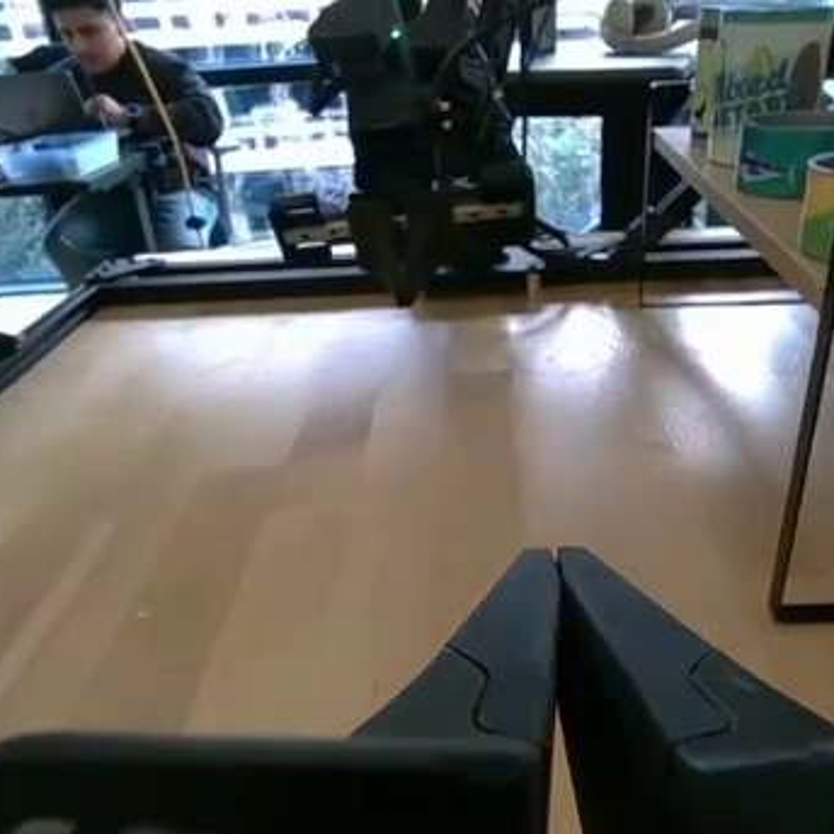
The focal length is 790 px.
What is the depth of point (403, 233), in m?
0.539
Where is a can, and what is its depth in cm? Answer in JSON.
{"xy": [762, 59], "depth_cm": 45.7}
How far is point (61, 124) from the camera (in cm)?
224.5
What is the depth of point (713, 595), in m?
0.363
